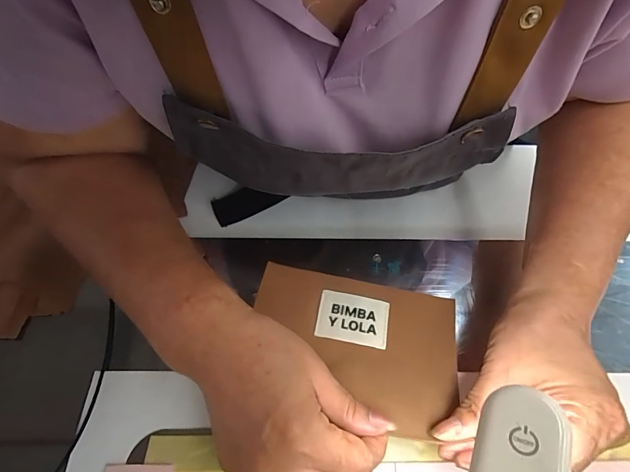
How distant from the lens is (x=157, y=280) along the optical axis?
23.6 cm

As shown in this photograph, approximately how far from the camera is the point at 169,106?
229mm

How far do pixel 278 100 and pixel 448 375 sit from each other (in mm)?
231

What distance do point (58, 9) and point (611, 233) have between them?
35.5 centimetres

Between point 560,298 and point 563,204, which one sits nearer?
point 560,298

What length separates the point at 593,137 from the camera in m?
0.28

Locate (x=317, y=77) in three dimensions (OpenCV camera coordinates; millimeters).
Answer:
(1, -96, 229)

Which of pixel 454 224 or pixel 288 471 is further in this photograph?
pixel 454 224

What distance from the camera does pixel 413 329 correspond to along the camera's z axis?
0.31 meters

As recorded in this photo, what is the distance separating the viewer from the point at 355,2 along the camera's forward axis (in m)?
0.20

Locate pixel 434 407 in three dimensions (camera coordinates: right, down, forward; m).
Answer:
(0.083, 0.119, 0.259)

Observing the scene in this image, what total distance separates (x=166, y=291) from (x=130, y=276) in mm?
31

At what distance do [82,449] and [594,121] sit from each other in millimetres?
443

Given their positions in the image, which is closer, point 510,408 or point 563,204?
point 510,408

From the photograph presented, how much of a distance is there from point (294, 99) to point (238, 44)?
0.04m

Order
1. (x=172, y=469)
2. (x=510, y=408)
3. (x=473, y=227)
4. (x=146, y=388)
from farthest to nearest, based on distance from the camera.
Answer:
(x=473, y=227)
(x=146, y=388)
(x=172, y=469)
(x=510, y=408)

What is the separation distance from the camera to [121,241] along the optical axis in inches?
9.66

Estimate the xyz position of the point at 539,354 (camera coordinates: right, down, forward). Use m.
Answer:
(0.131, 0.069, 0.220)

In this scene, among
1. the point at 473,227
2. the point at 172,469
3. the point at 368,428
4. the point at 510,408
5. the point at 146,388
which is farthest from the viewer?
the point at 473,227

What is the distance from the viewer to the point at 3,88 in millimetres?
225

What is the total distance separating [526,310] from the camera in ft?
0.79

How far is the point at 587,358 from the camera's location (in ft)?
0.70

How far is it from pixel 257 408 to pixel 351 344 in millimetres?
127
